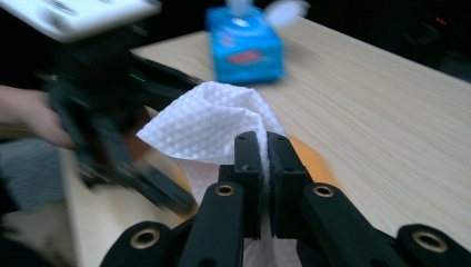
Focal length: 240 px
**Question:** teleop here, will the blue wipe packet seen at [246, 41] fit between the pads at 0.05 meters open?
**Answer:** No.

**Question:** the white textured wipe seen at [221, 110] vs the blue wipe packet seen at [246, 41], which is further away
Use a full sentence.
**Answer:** From the camera's viewpoint, the farther of the white textured wipe seen at [221, 110] and the blue wipe packet seen at [246, 41] is the blue wipe packet.

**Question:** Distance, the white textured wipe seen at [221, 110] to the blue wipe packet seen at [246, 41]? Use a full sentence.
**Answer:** Between the white textured wipe seen at [221, 110] and the blue wipe packet seen at [246, 41], the distance is 0.301 meters.

